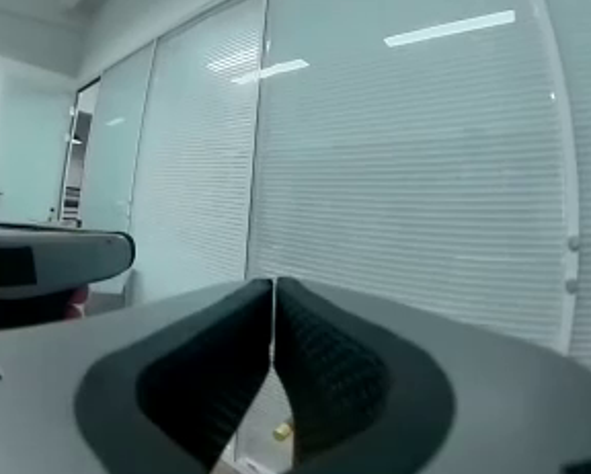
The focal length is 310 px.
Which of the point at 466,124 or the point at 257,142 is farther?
the point at 257,142

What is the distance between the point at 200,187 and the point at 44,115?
2795 millimetres

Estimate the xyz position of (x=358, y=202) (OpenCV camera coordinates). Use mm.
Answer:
(204, -108, 1005)

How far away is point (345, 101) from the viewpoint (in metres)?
0.982

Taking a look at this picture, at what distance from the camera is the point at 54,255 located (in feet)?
0.438

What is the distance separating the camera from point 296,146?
1.119 m

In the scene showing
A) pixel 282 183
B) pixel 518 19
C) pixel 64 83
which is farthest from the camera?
pixel 64 83

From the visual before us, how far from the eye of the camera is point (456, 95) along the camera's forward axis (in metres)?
0.778

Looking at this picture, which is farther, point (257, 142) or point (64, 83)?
point (64, 83)

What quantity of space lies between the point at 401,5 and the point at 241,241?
1103 mm

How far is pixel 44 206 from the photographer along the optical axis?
289.6cm

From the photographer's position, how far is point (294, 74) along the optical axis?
42.88 inches

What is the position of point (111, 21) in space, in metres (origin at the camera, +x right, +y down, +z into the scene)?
(-1.882, -2.030, 2.246)

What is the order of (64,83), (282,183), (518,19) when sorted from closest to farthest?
(518,19)
(282,183)
(64,83)

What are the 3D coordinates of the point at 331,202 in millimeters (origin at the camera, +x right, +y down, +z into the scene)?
(123, -115, 1059)

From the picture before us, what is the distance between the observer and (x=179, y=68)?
5.057ft

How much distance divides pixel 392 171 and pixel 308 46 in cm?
60.2

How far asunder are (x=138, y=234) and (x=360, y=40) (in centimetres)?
168.3

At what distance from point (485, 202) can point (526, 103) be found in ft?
0.949

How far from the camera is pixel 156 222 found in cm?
170.8

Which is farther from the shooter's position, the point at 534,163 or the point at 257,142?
the point at 257,142

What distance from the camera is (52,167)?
2862mm

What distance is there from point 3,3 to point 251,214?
3810mm
